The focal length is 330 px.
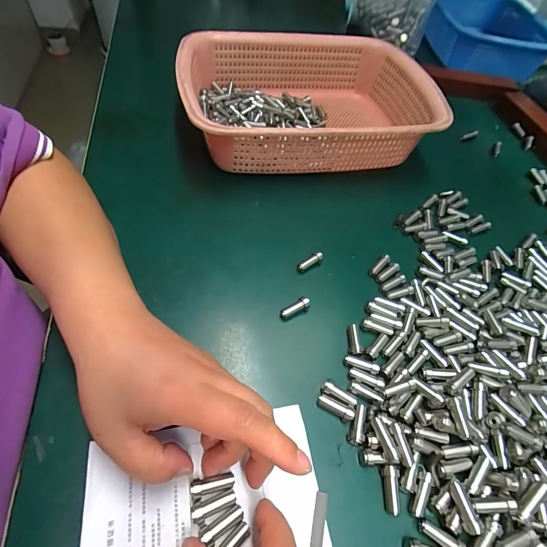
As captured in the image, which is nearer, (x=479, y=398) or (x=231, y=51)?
(x=479, y=398)

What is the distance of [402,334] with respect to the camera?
278 millimetres

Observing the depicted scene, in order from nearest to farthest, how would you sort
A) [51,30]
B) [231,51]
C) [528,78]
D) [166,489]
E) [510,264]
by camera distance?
1. [166,489]
2. [510,264]
3. [231,51]
4. [528,78]
5. [51,30]

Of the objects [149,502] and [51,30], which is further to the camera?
[51,30]

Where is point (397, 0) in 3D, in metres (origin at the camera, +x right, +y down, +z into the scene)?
(0.203, -0.449, 0.538)

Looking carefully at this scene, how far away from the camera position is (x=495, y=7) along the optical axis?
0.730 meters

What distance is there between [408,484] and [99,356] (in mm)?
209

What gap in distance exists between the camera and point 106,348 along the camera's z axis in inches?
7.37

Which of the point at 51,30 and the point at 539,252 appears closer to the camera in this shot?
the point at 539,252

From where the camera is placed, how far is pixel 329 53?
0.452 metres

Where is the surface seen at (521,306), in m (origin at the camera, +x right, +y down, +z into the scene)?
(0.237, 0.032, 0.313)

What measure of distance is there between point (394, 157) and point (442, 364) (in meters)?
0.245

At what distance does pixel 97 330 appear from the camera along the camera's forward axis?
194mm

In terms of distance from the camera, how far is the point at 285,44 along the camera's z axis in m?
0.437

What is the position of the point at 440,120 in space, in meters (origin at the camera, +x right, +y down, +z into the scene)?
(0.179, -0.164, 0.352)

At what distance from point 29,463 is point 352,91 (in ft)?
1.855

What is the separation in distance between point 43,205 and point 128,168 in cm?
17.2

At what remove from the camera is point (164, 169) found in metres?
0.393

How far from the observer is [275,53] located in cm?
43.8

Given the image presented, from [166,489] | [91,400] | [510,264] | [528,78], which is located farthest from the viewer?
[528,78]

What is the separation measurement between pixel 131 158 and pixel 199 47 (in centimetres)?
16.3

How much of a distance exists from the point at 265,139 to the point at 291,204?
0.262 ft

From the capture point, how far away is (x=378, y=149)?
0.368 metres
